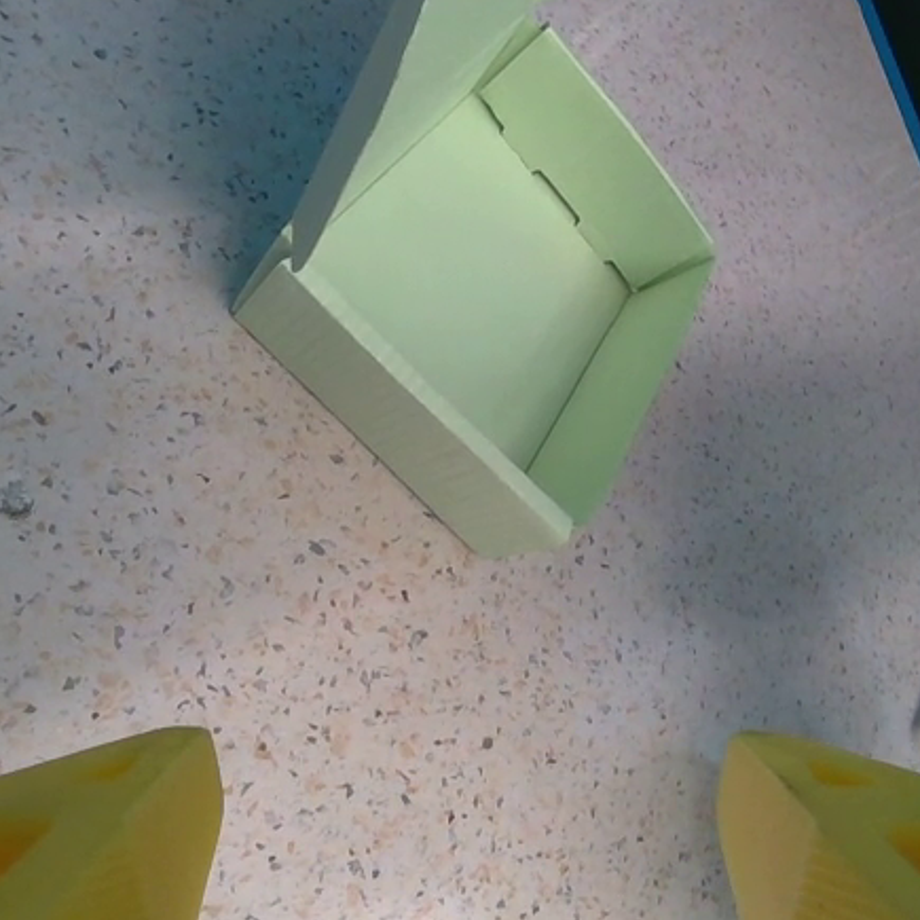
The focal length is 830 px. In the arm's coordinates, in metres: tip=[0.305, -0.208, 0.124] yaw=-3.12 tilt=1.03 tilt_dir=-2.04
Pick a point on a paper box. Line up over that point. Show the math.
Paper box: at (483, 280)
Going straight down, the gripper lands at: (144, 783)
Error right in the image ≈ 0.090 m
Error up in the image ≈ 0.164 m
Image right, in the arm's axes = (cos(yaw), sin(yaw)) = (cos(-3.12), sin(-3.12)) = (-1.000, -0.022)
Image up, in the arm's axes = (-sin(yaw), cos(yaw)) = (0.022, -1.000)
Move = error right * image right + error up * image up = 0.090 * (-1.000, -0.022) + 0.164 * (0.022, -1.000) = (-0.086, -0.166) m
Goal = tip + move = (0.305, -0.208) + (-0.086, -0.166) = (0.219, -0.374) m
Length of the move = sqrt((-0.086)^2 + (-0.166)^2) = 0.187 m
Lined up before moving (within 0.02 m)? 0.187 >= 0.02, so no
